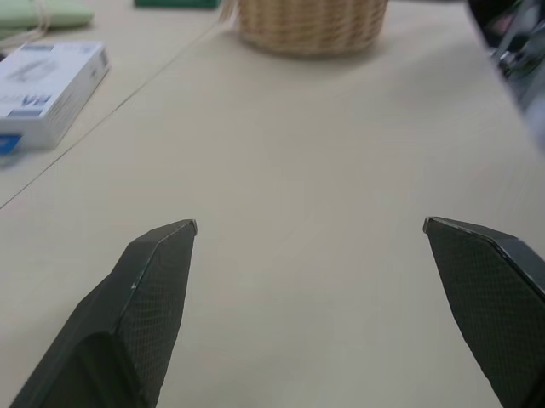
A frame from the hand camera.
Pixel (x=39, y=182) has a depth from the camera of 24 cm.
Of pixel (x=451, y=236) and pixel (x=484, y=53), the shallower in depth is pixel (x=451, y=236).
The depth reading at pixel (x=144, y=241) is 8 cm.
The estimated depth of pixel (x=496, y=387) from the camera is 7 cm.
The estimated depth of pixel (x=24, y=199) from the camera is 22 cm.
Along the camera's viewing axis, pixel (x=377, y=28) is 38 cm out.
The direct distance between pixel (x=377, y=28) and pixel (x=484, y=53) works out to 15 cm.
